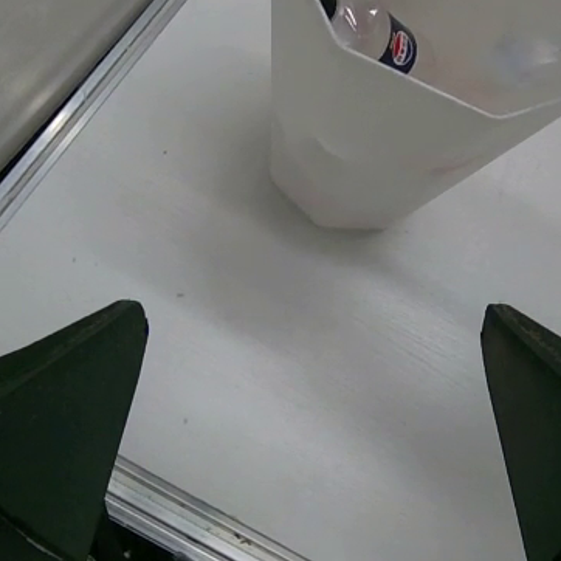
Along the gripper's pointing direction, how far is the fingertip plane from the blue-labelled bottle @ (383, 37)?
Around 37.0cm
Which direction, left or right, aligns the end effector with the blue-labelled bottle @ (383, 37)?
Right
